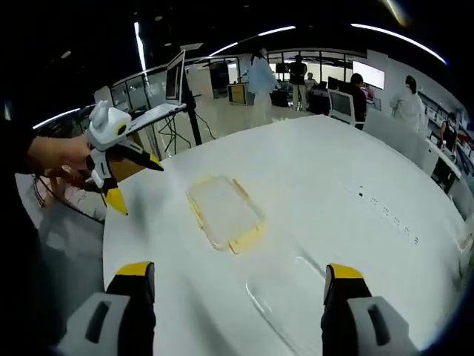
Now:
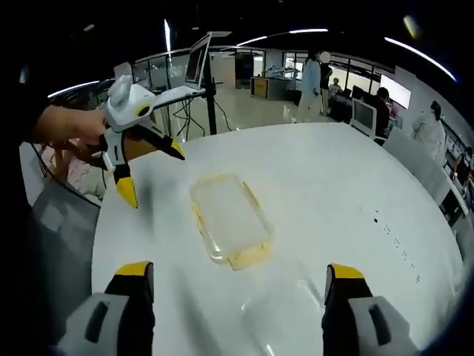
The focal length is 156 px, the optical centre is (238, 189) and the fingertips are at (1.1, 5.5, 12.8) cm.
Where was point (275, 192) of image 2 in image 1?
[263, 184]
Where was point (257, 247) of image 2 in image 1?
[253, 230]
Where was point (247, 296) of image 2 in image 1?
[249, 274]
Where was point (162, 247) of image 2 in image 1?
[166, 246]
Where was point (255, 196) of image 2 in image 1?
[244, 190]
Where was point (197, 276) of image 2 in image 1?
[202, 264]
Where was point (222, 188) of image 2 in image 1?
[215, 188]
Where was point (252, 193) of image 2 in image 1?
[242, 188]
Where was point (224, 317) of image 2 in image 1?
[230, 296]
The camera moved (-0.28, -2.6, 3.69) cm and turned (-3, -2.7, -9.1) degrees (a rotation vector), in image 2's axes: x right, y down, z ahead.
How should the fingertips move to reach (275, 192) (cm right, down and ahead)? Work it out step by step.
In image 1: (263, 184)
Lens distortion: small
Corrected for the turn = (263, 184) rotated by (3, 2.7, 9.1) degrees = (272, 180)
Shift in y = 180 - 192 = -12 px
Pixels from centre = 180 - 189 = -9 px
Depth = (focal length * move down - pixels from centre * move ahead) / shift = (156 * (-2.6) - (-9) * 3.69) / (-12) = (-405.6 - (-33.21)) / (-12) = -372.39 / (-12) = 31.0 cm
Right of the camera ~ 7.5 cm
Down from the camera ~ 0.5 cm
From the fingertips = (right, down, depth) - fingertips = (7.5, 0.5, 31.0) - (1.1, 5.5, 12.8) = (6.4, -5.0, 18.2) cm
Is that point where the fingertips would close? no
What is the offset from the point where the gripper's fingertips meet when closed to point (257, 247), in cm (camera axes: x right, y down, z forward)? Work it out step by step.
In image 1: (253, 230)
Lens distortion: small
Corrected for the turn = (253, 230) rotated by (3, 2.7, 9.1) degrees = (254, 224)
Shift in y = 224 - 247 = -23 px
Pixels from centre = 224 - 189 = 35 px
Depth = (focal length * move down - pixels from centre * move ahead) / shift = (156 * (-2.6) - 35 * 3.69) / (-23) = (-405.6 - 129.15) / (-23) = -534.75 / (-23) = 23.2 cm
Right of the camera ~ 3.0 cm
Down from the camera ~ 9.0 cm
From the fingertips = (right, down, depth) - fingertips = (3.0, 9.0, 23.2) - (1.1, 5.5, 12.8) = (1.9, 3.5, 10.4) cm
Is that point where the fingertips would close? no
